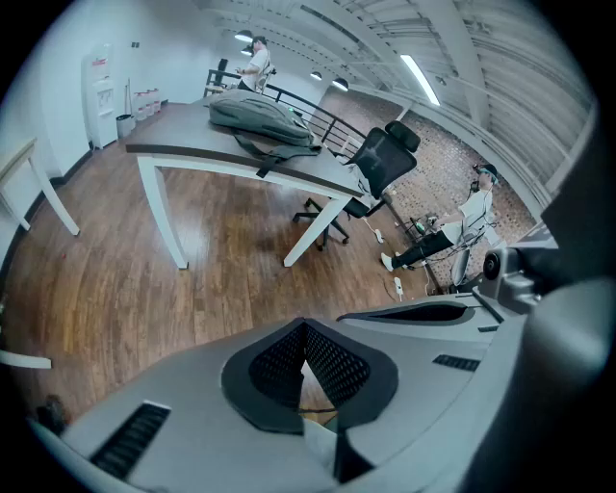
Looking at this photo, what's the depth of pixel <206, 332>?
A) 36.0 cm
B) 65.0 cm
B
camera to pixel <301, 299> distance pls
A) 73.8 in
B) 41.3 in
B
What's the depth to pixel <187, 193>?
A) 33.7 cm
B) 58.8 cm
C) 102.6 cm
C
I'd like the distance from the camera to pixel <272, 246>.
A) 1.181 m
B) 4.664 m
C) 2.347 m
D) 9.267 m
A
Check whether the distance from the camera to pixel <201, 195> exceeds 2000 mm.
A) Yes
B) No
B
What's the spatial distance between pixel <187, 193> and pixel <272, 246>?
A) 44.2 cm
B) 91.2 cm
B
